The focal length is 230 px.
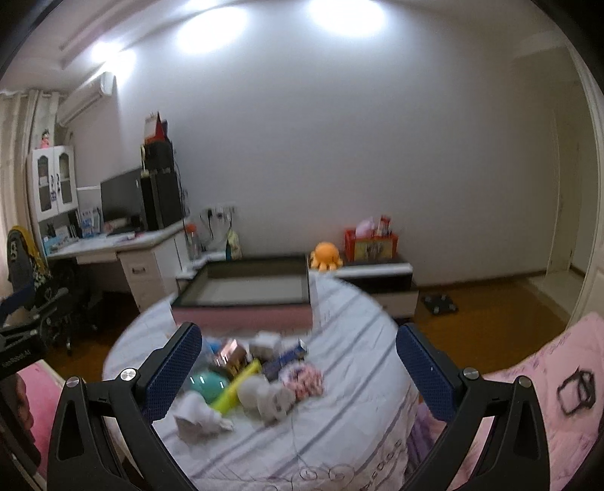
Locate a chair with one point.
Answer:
(26, 272)

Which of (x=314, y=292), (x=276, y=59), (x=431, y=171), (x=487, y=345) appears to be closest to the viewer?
(x=314, y=292)

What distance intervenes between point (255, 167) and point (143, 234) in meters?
0.85

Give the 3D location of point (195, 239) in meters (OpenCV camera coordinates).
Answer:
(-0.710, -0.137, 1.512)

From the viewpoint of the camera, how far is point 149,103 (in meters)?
1.24

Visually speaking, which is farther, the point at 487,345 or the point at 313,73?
the point at 313,73

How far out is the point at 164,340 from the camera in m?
0.38

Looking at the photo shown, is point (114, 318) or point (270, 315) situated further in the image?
point (114, 318)

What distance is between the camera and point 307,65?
1.16 meters

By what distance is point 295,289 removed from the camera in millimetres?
543

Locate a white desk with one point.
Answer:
(125, 246)

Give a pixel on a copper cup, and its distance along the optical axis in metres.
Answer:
(230, 353), 0.312 metres

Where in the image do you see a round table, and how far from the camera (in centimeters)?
[340,423], 22.2 centimeters

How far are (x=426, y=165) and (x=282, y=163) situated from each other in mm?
1017

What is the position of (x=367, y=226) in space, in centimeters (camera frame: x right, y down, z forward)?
(43.7, -20.0, 139.6)

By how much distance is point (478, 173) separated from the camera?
53.40 inches

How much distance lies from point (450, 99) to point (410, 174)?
764 mm

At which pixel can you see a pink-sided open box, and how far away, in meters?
(245, 291), 0.549 meters

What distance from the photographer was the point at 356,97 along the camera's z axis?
124.0 cm

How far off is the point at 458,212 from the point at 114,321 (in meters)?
3.03

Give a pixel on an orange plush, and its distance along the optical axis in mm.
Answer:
(327, 257), 1335 mm

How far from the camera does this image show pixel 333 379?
0.29m

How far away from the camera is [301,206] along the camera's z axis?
5.012 feet
